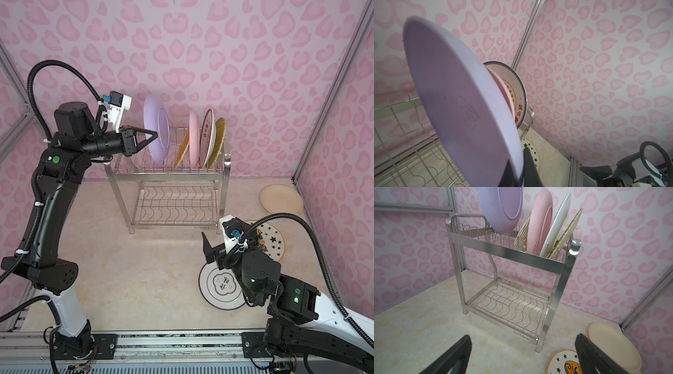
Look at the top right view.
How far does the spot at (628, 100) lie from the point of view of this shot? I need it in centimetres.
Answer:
56.9 cm
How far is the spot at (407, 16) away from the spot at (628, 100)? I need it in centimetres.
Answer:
94.8 cm
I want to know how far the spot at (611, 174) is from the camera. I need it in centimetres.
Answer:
30.7 cm
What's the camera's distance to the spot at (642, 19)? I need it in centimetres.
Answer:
47.0 cm
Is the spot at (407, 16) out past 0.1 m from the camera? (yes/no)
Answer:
Yes
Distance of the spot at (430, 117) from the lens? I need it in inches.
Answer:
7.1 in
